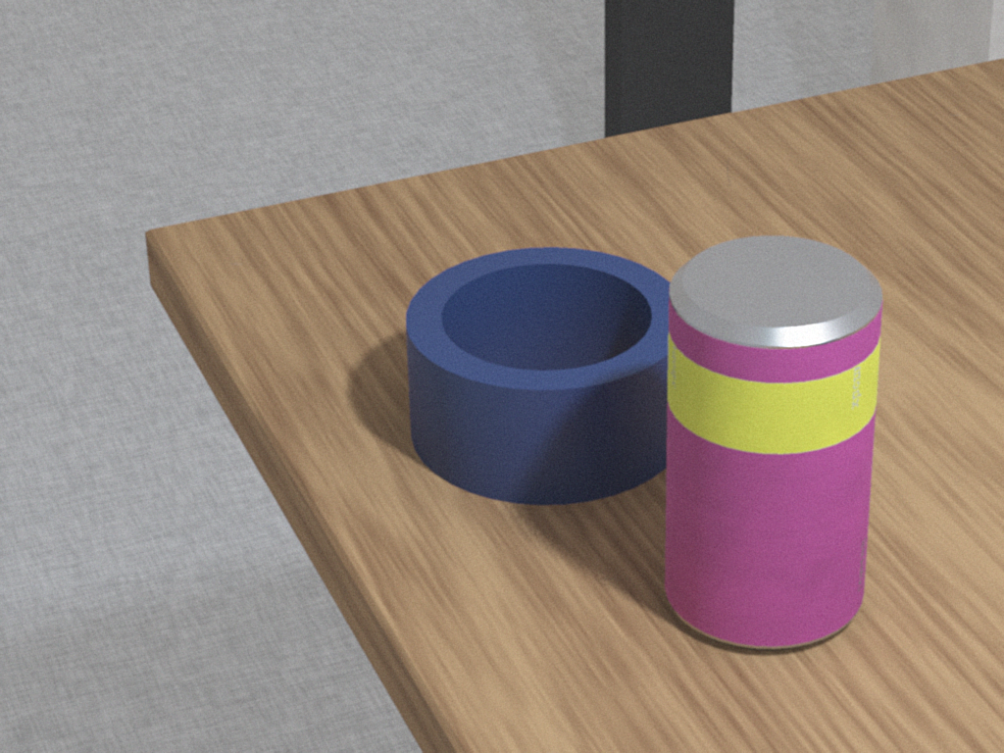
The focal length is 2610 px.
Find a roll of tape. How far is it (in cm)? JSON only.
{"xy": [540, 412], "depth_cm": 90.2}
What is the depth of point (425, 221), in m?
1.10
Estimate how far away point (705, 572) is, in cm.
83.7
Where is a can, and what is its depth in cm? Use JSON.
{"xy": [770, 439], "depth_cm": 80.1}
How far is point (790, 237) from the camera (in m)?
0.83
